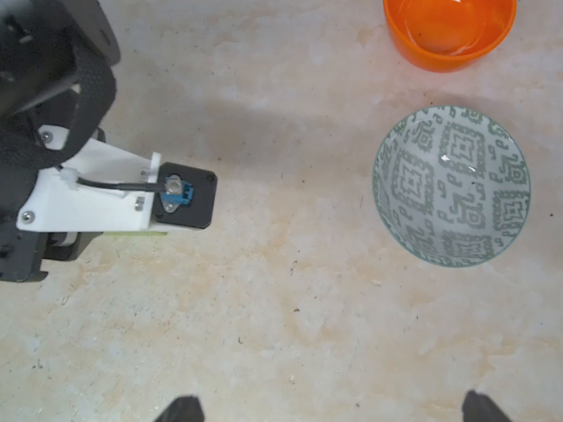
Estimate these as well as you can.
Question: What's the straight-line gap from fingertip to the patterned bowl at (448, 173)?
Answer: 0.247 meters

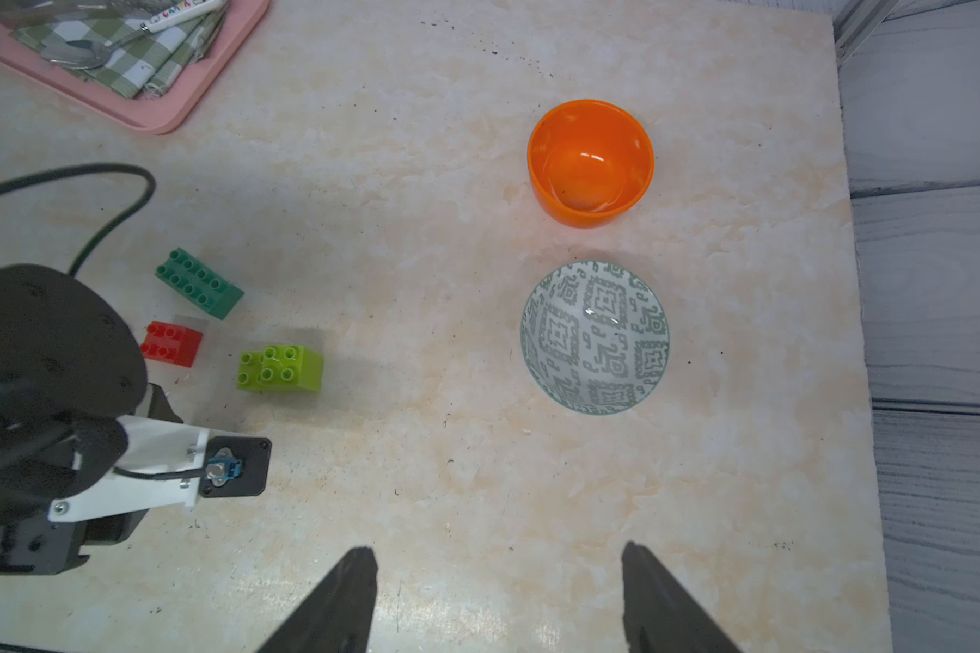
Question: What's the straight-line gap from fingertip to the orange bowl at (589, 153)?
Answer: 0.341 meters

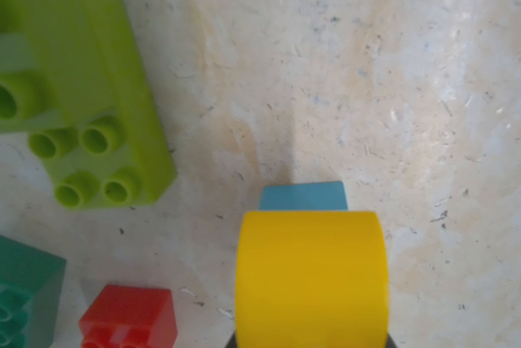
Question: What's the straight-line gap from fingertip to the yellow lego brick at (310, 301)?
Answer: 0.039 meters

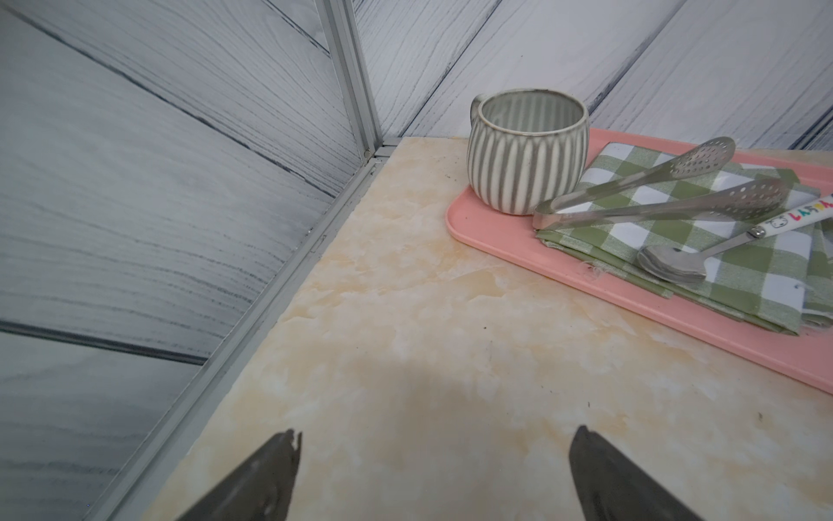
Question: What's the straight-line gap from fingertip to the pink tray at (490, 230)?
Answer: 0.190 meters

